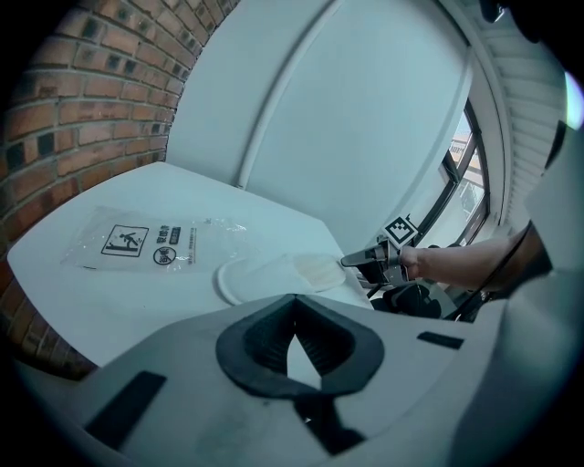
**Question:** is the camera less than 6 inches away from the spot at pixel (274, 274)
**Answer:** No

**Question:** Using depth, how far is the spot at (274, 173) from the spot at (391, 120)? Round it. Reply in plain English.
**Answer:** I'd say 26 inches.

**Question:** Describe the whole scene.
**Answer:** A wide-angle camera looks over a white surface with a clear printed plastic bag and a pale, flat object on it. A brick wall is on the left, a plain pale panel stands behind, and a window is on the right. A person's arm reaches in from the right, beside a dark device and a black-and-white marker.

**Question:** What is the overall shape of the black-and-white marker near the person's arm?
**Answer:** Square, tilted at an angle

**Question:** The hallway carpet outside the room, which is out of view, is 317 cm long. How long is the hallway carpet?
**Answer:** 317 cm

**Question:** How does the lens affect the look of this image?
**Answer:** The fisheye lens bends straight lines and leaves the corners dark.

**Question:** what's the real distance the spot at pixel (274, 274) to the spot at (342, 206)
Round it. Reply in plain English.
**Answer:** About 24 inches.

